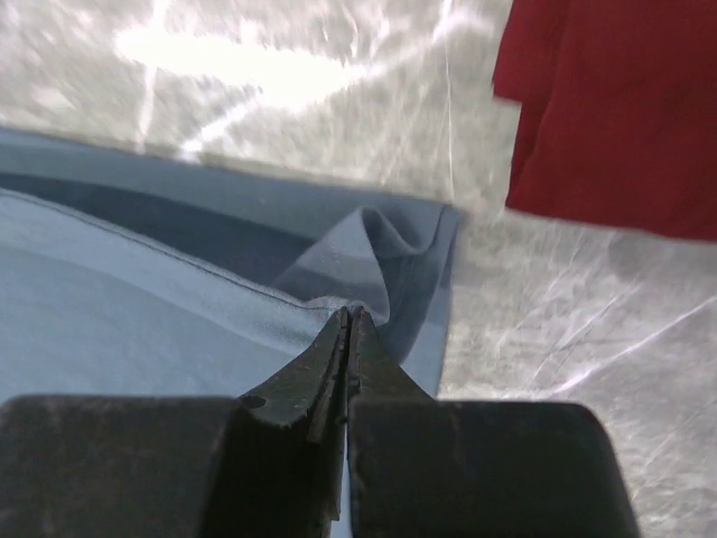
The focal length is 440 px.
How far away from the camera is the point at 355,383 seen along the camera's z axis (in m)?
0.086

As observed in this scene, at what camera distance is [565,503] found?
2.9 centimetres

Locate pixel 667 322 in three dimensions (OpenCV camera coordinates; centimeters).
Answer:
(13.8, 2.6, 20.1)

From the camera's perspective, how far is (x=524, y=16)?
0.440 ft

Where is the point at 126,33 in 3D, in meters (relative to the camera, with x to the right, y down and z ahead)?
(-0.112, -0.109, 0.202)

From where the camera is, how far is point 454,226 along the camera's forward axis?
0.662 feet

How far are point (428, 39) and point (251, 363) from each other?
0.191 m

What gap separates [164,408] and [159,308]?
0.804ft

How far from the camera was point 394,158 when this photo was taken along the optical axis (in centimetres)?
19.9

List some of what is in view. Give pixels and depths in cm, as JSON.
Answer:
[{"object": "blue-grey t-shirt", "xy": [134, 325], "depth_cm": 26.3}, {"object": "maroon t-shirt", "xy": [616, 112], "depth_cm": 12.6}]

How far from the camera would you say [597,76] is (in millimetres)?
125

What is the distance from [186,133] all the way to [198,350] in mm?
123

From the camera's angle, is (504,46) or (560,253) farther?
(560,253)

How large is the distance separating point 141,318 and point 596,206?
245 millimetres

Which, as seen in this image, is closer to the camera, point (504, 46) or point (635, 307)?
point (504, 46)

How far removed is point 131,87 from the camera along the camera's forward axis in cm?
21.1

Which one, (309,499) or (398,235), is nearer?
(309,499)

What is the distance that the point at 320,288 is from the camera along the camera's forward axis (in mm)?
209
